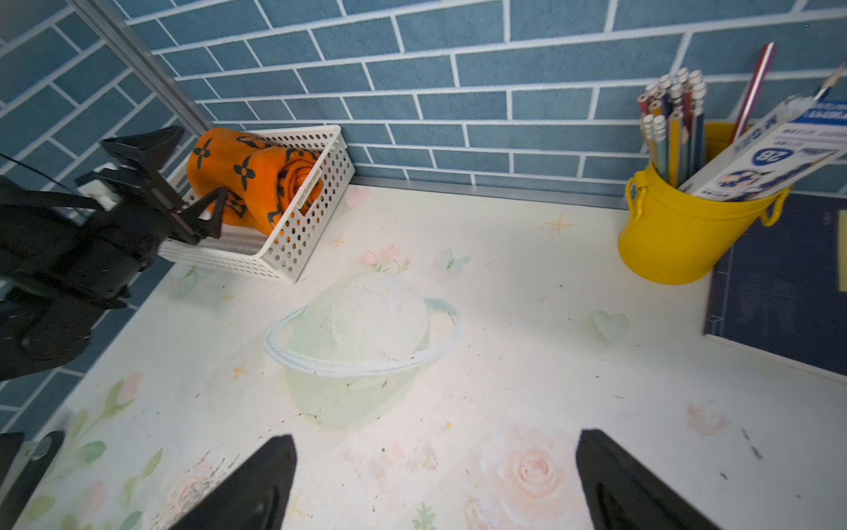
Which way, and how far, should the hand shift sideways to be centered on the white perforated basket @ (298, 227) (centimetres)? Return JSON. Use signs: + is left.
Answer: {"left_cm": 19.5}
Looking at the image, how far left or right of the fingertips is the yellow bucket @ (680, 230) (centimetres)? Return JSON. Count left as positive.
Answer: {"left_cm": -22.5}
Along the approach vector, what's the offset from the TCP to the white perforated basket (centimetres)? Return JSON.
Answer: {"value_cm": 36.2}
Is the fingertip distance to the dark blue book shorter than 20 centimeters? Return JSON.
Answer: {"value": false}
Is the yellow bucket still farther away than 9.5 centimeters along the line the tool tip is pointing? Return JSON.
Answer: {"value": true}
